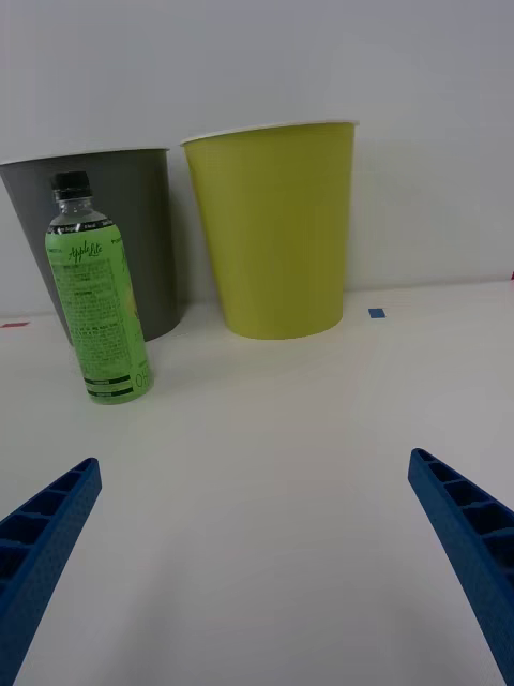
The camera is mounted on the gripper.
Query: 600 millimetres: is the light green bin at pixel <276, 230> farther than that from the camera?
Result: No
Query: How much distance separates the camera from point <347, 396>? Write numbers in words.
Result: Three hundred seventy-four millimetres
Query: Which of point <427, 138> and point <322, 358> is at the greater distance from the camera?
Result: Point <427, 138>
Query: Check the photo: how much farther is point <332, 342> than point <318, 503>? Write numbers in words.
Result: Two hundred twenty-six millimetres
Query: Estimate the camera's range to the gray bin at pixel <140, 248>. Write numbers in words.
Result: Four hundred ninety-nine millimetres
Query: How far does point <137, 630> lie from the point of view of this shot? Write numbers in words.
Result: One hundred ninety-eight millimetres
